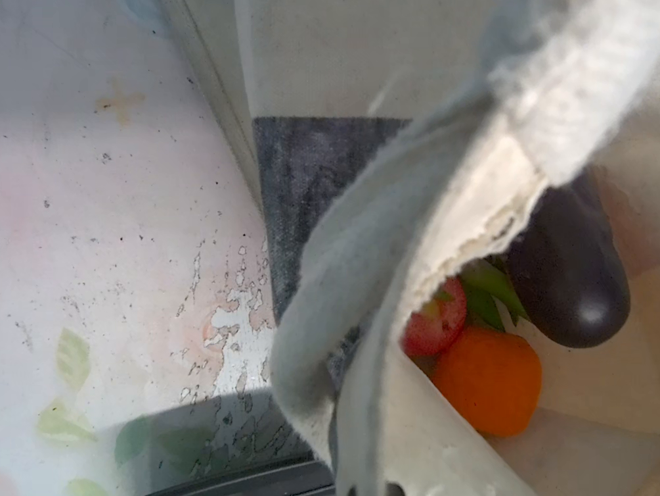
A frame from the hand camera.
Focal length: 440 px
### More than 60 cm between the camera and the spot at (x=211, y=460)? Answer yes or no.
No

### More than 60 cm between the camera and the orange at pixel (x=488, y=391)? Answer yes or no.
No

### More than 12 cm between the camera and the spot at (x=243, y=380)? Answer yes or no.
Yes

### More than 42 cm between the camera and the spot at (x=191, y=20)? Answer yes or no.
No

### More than 11 cm between the camera and the spot at (x=274, y=491)? Answer yes or no.
Yes

### More than 60 cm between the camera and the spot at (x=88, y=277)? Answer yes or no.
No

### What's the distance between the orange at pixel (x=488, y=391) and the spot at (x=191, y=20)? Answer in a sentence.
The distance separating the orange at pixel (x=488, y=391) and the spot at (x=191, y=20) is roughly 26.5 cm.

